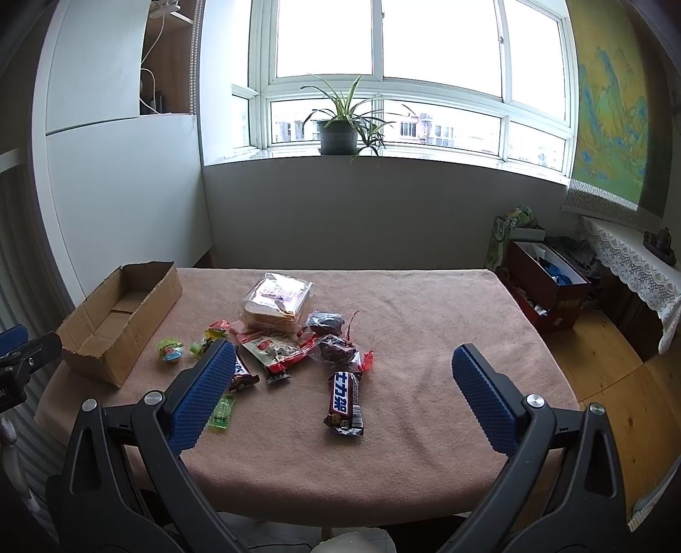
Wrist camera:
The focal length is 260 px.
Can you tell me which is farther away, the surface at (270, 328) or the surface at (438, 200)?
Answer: The surface at (438, 200)
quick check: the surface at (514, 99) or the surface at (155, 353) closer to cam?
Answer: The surface at (155, 353)
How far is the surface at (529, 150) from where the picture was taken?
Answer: Approximately 139.7 centimetres
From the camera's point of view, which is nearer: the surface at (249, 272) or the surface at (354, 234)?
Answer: The surface at (249, 272)
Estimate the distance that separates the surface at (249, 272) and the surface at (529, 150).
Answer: Approximately 198.4 centimetres
